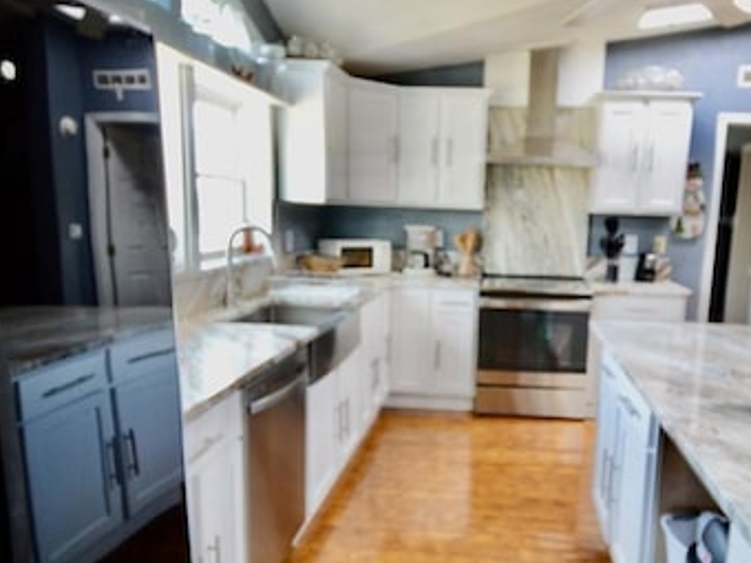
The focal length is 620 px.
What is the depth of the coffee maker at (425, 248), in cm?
468.8
